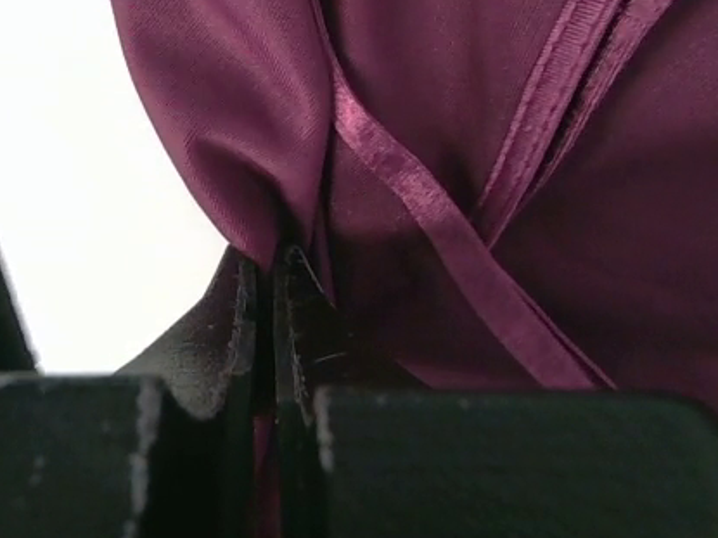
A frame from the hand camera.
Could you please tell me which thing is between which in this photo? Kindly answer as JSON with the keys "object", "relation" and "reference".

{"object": "maroon fabric", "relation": "between", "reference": "dark gripper fingers"}

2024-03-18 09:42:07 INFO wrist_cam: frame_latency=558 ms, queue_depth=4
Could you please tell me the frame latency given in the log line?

558 ms

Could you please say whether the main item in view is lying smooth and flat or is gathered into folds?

It is gathered into folds.

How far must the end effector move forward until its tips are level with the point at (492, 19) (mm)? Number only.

17

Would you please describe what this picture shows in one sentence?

A close-up of maroon fabric with a shiny ribbon-like strip and stitched seams, pinched by the dark fingers of a gripper against a bright white background.

